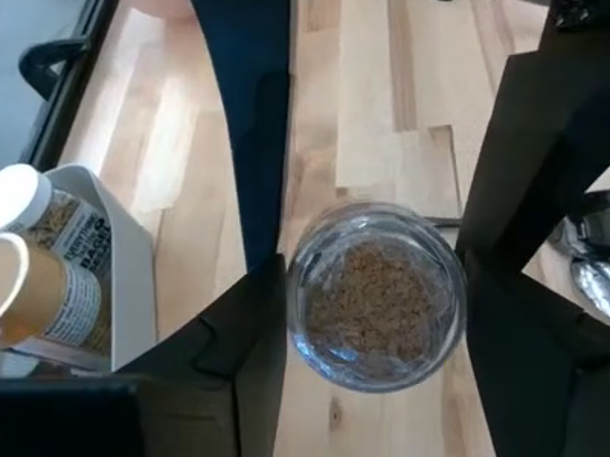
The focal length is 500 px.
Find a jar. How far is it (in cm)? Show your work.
Pixel: (377, 296)
Opposite edges: (376, 203), (376, 392)
Size in pixels = 392 − 203 = 189 px
Physical size ≈ 3.8 cm
Depth = focal length × physical size ÷ size in pixels = 500 × 3.8 ÷ 189 = 10.1 cm
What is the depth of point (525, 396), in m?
0.07
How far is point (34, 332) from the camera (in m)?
0.26
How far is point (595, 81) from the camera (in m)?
0.09
